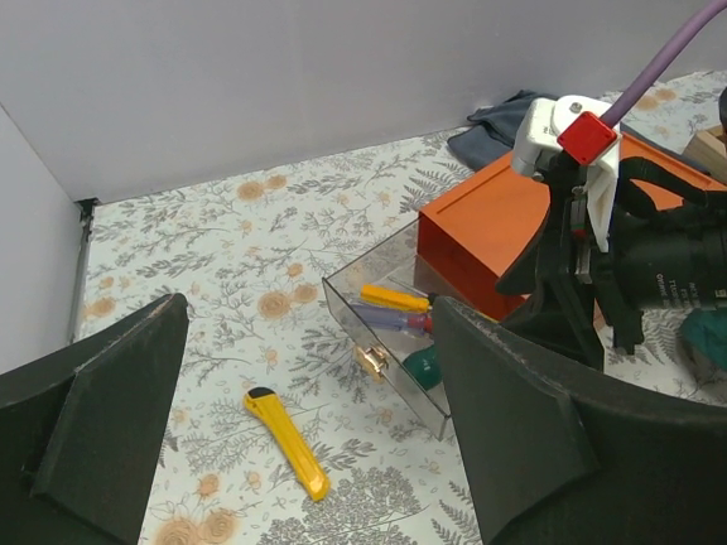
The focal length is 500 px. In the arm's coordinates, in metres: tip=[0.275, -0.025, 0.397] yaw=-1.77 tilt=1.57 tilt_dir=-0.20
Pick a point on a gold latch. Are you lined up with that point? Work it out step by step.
Gold latch: pixel (371, 358)
Spot straight below the gripper: (353, 535)
Error right in the picture ≈ 0.025 m
Error up in the picture ≈ 0.113 m
Picture right, in the arm's axes = (cos(yaw), sin(yaw)) = (cos(-1.77), sin(-1.77)) = (-0.198, -0.980)
Picture up, in the arm's axes = (-sin(yaw), cos(yaw)) = (0.980, -0.198)
Move = error right × picture right + error up × picture up = 0.025 × (-0.198, -0.980) + 0.113 × (0.980, -0.198) = (0.106, -0.047) m
New position = tip + move = (0.275, -0.025) + (0.106, -0.047) = (0.381, -0.072) m
Distance to move = √(0.106² + (-0.047)²) = 0.116 m
Lined up (within 0.02 m)? 0.116 ≥ 0.02, so no
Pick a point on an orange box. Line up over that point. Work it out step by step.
Orange box: pixel (476, 228)
Spot straight below the gripper: (353, 535)
Error right in the picture ≈ 0.128 m
Error up in the picture ≈ 0.220 m
Picture right, in the arm's axes = (cos(yaw), sin(yaw)) = (cos(-1.77), sin(-1.77)) = (-0.198, -0.980)
Picture up, in the arm's axes = (-sin(yaw), cos(yaw)) = (0.980, -0.198)
Move = error right × picture right + error up × picture up = 0.128 × (-0.198, -0.980) + 0.220 × (0.980, -0.198) = (0.190, -0.169) m
New position = tip + move = (0.275, -0.025) + (0.190, -0.169) = (0.465, -0.194) m
Distance to move = √(0.190² + (-0.169)²) = 0.254 m
Lined up already (within 0.02 m)? 0.254 ≥ 0.02, so no
